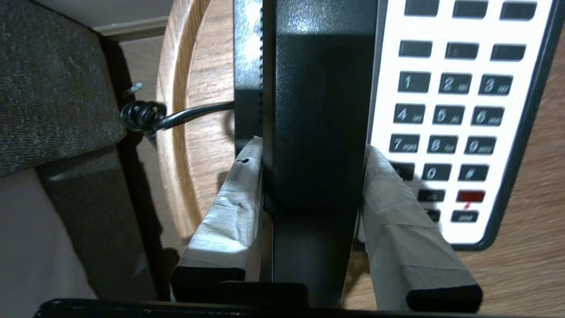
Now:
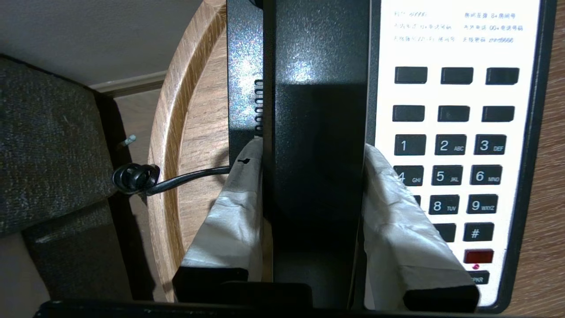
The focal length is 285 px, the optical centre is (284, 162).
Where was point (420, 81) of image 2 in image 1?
[431, 13]
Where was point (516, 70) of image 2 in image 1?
[534, 4]
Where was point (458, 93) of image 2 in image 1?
[470, 28]
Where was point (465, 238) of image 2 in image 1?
[459, 178]
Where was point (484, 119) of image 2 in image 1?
[492, 57]
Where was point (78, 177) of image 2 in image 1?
[86, 120]
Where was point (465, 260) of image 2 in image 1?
[457, 199]
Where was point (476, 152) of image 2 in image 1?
[480, 92]
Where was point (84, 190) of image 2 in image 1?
[92, 133]
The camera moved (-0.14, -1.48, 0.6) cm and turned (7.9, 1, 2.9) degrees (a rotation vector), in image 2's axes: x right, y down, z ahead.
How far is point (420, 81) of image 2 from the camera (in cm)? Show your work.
In image 1: (431, 13)
Lens distortion: small
Corrected for the turn = (431, 13) rotated by (-7.9, -1, -2.9) degrees = (410, 54)
Shift in y = 54 − 81 = -27 px
Pixels from centre = 54 − 162 = -108 px
Depth = (focal length × move down − pixels from centre × move ahead) / shift = (285 × (-1.48) − (-108) × 0.6) / (-27) = (-421.8 − (-64.8)) / (-27) = -357 / (-27) = 13.2 cm
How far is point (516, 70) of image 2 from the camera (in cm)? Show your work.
In image 1: (534, 4)
Lens distortion: small
Corrected for the turn = (534, 4) rotated by (-7.9, -1, -2.9) degrees = (503, 43)
Shift in y = 43 − 70 = -27 px
Pixels from centre = 43 − 162 = -119 px
Depth = (focal length × move down − pixels from centre × move ahead) / shift = (285 × (-1.48) − (-119) × 0.6) / (-27) = (-421.8 − (-71.4)) / (-27) = -350.4 / (-27) = 13.0 cm
